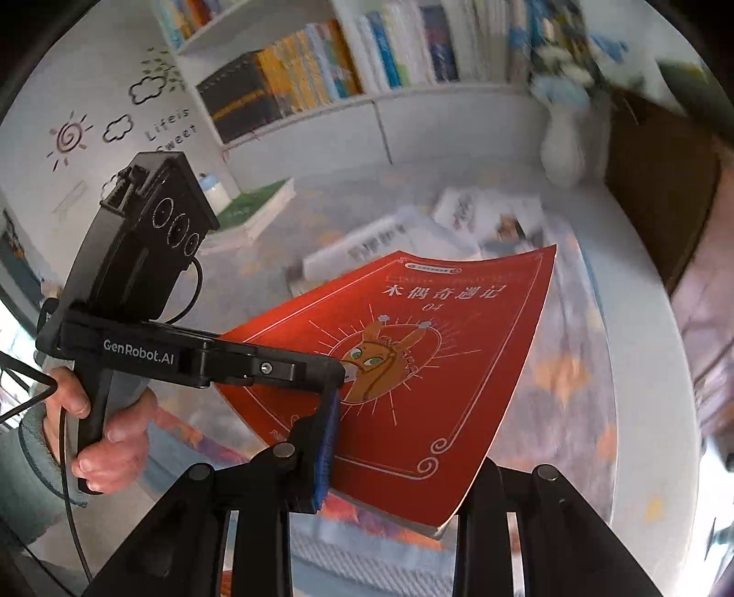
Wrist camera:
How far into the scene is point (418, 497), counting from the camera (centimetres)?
about 7.3 centimetres
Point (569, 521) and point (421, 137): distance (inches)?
about 26.6 inches
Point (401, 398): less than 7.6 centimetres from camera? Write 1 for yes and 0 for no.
0
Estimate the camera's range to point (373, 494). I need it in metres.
about 0.080 metres
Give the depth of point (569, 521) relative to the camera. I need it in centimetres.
about 4.5 centimetres
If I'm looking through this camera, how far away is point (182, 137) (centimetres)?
about 137.9 centimetres
